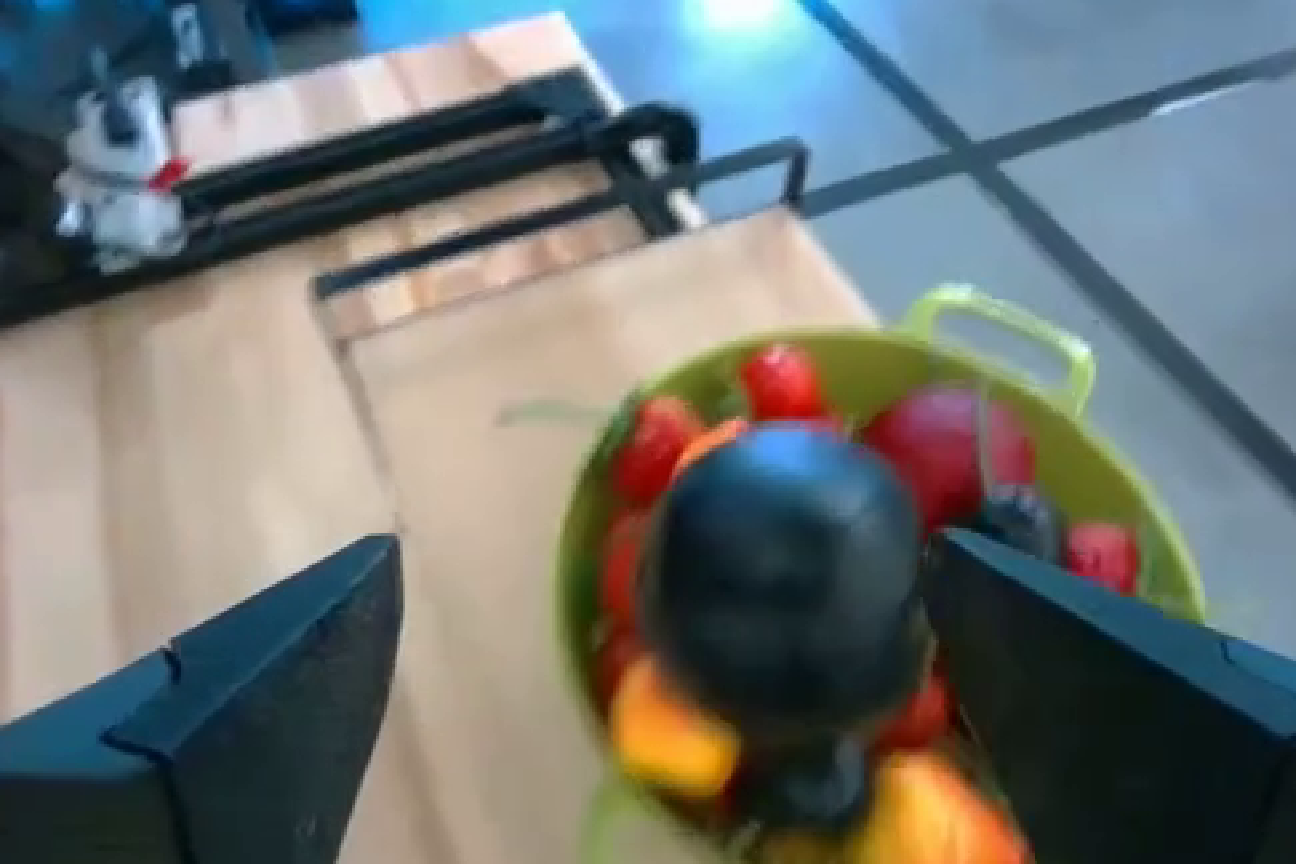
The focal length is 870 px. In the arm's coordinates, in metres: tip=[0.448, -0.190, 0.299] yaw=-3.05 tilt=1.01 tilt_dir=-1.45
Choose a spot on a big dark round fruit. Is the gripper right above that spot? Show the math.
Big dark round fruit: pixel (782, 625)
Going straight down, the gripper lands at: (678, 765)
Error right in the image: about 0.018 m
Error up in the image: about 0.012 m
Image right, in the arm's axes = (cos(yaw), sin(yaw)) = (cos(-3.05), sin(-3.05)) = (-0.996, -0.091)
Image up, in the arm's axes = (-sin(yaw), cos(yaw)) = (0.091, -0.996)
Move = error right * image right + error up * image up = 0.018 * (-0.996, -0.091) + 0.012 * (0.091, -0.996) = (-0.017, -0.014) m
New position = tip + move = (0.448, -0.190) + (-0.017, -0.014) = (0.431, -0.204) m
Distance to move = sqrt((-0.017)^2 + (-0.014)^2) = 0.022 m
Lined up (within 0.02 m)? 0.022 >= 0.02, so no
